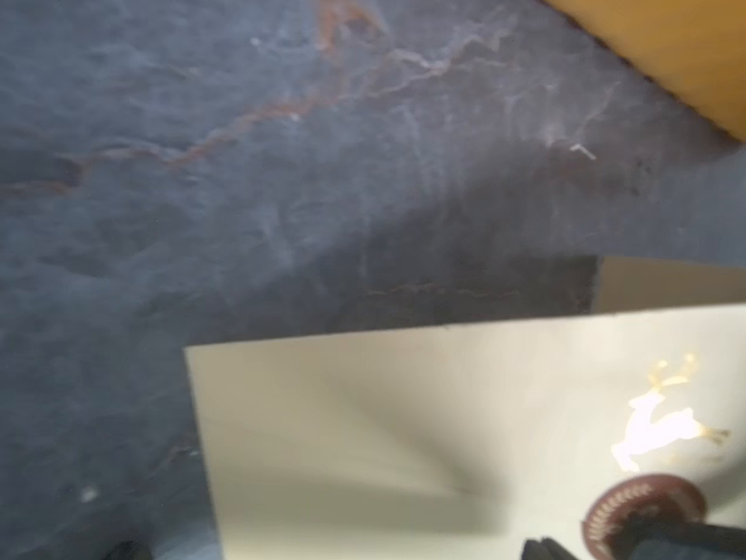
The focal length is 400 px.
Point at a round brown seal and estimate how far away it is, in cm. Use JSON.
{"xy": [653, 494], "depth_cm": 10.7}
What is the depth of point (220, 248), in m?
0.09
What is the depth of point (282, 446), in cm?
10.1
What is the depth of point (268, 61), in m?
0.09
